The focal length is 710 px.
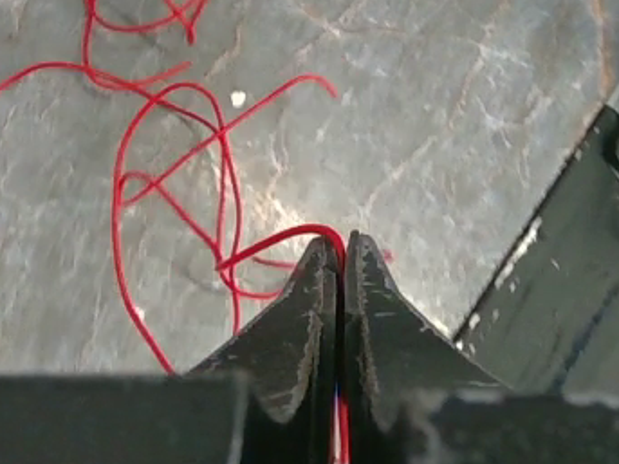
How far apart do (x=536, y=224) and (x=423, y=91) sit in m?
0.09

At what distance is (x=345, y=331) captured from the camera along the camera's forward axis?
101mm

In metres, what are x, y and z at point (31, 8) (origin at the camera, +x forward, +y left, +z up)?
(0.281, 0.111, 0.089)

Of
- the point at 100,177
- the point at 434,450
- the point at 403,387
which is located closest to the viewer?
the point at 434,450

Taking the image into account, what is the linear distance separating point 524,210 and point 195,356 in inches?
6.88

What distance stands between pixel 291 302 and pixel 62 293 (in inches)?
7.87

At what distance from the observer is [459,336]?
13.43 inches

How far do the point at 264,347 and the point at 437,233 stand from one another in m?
0.26

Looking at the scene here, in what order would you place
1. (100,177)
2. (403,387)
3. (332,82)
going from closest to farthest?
(403,387)
(100,177)
(332,82)

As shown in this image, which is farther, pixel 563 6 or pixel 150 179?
pixel 563 6

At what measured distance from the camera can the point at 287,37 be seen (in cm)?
31.4

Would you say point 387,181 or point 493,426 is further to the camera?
point 387,181

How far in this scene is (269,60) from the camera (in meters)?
0.31

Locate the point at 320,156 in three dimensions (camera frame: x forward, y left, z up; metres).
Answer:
(0.319, -0.005, 0.035)

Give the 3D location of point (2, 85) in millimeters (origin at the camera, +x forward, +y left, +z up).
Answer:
(278, 119, 57)

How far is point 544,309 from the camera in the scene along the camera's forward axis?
1.165 feet

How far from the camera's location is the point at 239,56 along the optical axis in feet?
1.01

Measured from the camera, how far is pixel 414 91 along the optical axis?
33.4 centimetres

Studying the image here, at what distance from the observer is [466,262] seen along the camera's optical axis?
342 mm

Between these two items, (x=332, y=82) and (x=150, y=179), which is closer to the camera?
(x=150, y=179)

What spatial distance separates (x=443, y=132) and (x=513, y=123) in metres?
0.04

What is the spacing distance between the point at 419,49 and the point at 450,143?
4.8cm

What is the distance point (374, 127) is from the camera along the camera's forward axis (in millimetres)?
327
